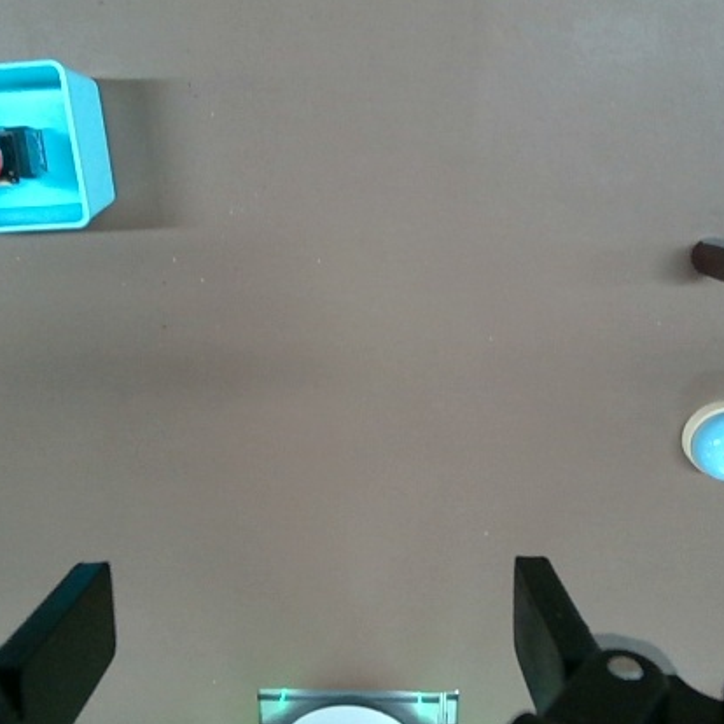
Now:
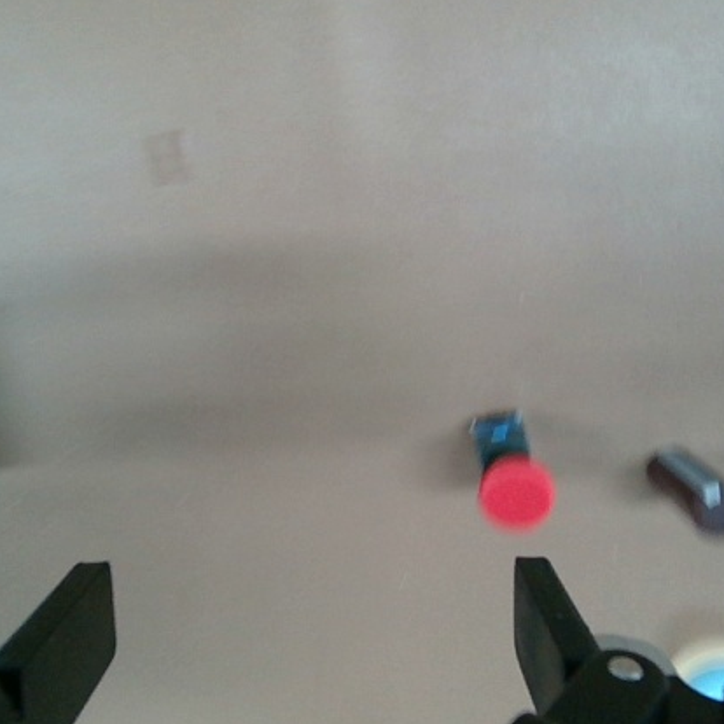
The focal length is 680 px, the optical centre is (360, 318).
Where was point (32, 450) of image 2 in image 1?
[195, 213]
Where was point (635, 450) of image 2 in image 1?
[684, 241]
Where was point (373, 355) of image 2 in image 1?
[489, 146]
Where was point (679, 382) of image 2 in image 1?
out of view
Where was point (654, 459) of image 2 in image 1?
[699, 245]
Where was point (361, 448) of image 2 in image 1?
[470, 225]
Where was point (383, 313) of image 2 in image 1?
[502, 111]
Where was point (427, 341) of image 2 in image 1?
[534, 137]
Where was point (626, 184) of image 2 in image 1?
[705, 16]
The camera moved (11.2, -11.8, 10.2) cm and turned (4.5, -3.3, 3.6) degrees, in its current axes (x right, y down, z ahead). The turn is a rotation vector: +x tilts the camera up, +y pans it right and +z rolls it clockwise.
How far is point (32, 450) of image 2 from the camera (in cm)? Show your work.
Match in image 1: (195, 213)
Lens distortion: small
With the camera's turn undone = (195, 213) rotated by (-4.5, 3.3, -3.6) degrees = (233, 277)
Disparity in x = 233 - 32 = 201 px
Pixels from centre = 233 - 360 = -127 px
Depth = (focal length · move right - pixels from centre · move ahead) / disparity = (680 · 11.2 - (-127) · 10.2) / 201 = (7616 - (-1295.4)) / 201 = 8911.4 / 201 = 44.3 cm
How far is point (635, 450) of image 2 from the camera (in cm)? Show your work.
Match in image 1: (684, 241)
Lens distortion: small
With the camera's turn undone = (684, 241) rotated by (-4.5, 3.3, -3.6) degrees = (727, 271)
Disparity in y = 271 - 450 = -179 px
Pixels from centre = 271 - 318 = -47 px
Depth = (focal length · move down - pixels from centre · move ahead) / disparity = (680 · (-11.8) - (-47) · 10.2) / (-179) = (-8024 - (-479.4)) / (-179) = -7544.6 / (-179) = 42.1 cm
